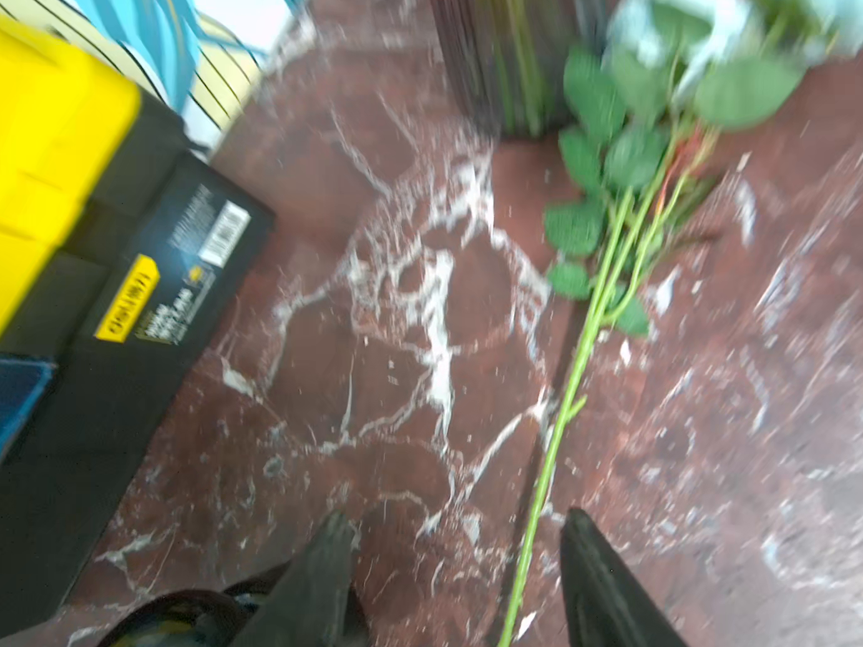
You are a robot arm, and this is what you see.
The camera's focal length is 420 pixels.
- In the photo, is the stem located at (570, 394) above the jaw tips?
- Yes.
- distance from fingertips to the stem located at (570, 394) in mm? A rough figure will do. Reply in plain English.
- Right now, the stem located at (570, 394) is 145 mm from the gripper tips.
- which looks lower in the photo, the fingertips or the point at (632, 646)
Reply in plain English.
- The point at (632, 646) is lower in the photo.
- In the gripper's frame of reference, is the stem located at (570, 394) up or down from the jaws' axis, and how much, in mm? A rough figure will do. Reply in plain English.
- The up/down offset of the stem located at (570, 394) from the tool axis, in the gripper frame, is 62 mm down.
